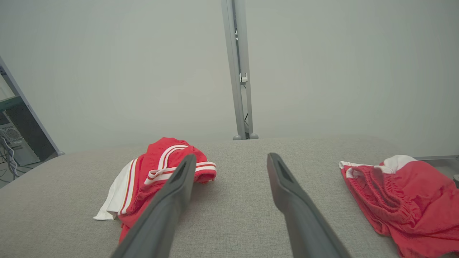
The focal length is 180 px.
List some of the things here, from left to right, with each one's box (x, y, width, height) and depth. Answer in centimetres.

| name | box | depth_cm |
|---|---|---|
| red and white shirt | [94, 138, 122, 105] | 26.0 |
| metal frame post | [221, 0, 24, 140] | 60.1 |
| metal frame post | [234, 0, 25, 139] | 67.1 |

